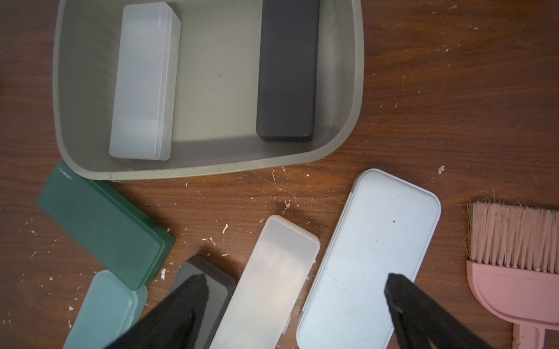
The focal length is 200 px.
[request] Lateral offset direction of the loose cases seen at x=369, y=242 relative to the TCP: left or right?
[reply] Right.
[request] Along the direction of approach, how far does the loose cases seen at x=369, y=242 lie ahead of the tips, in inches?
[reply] About 3.8 in.
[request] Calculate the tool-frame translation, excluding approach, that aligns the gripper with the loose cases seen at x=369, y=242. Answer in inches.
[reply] Right by 3.5 in / down by 2.6 in.
